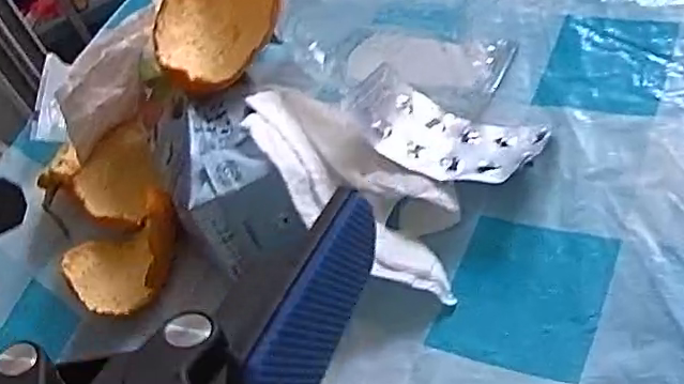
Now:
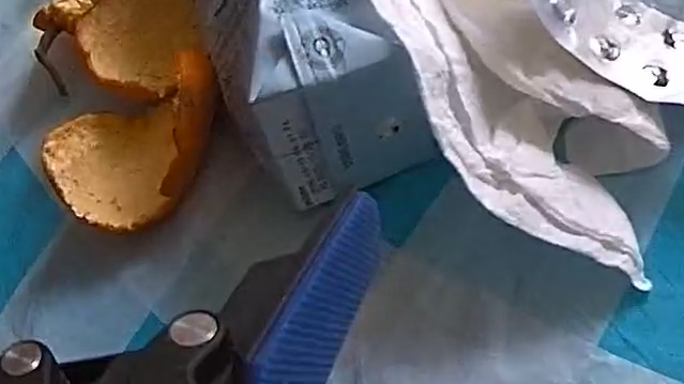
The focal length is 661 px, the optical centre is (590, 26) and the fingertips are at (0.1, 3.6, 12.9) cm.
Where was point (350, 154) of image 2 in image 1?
[259, 240]
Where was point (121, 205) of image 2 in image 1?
[119, 300]
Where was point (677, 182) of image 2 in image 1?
[473, 233]
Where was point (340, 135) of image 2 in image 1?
[249, 227]
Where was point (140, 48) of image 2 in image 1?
[120, 193]
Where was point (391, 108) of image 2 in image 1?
[276, 206]
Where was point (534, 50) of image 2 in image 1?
[368, 158]
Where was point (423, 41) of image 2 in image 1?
[290, 161]
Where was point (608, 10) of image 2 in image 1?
[420, 123]
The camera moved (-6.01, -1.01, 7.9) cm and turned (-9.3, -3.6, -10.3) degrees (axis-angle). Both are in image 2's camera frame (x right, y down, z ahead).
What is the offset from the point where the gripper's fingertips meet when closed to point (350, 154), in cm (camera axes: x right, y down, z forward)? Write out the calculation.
Match in image 1: (259, 240)
Lens distortion: too large to triangulate
Depth by eye ≈ 15.3 cm
Right of the camera ≈ -5.9 cm
Down from the camera ≈ 3.2 cm
Offset = (right, down, depth) − fingertips = (-5.9, 3.2, 15.3) − (0.1, 3.6, 12.9) = (-6.0, -0.4, 2.4) cm
Between the fingers? no
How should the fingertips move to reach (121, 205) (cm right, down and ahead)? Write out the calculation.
Match in image 1: (119, 300)
Lens distortion: too large to triangulate
Depth by eye ≈ 15.4 cm
Right of the camera ≈ -13.9 cm
Down from the camera ≈ 5.3 cm
Offset = (right, down, depth) − fingertips = (-13.9, 5.3, 15.4) − (0.1, 3.6, 12.9) = (-14.0, 1.7, 2.5) cm
Between the fingers? no
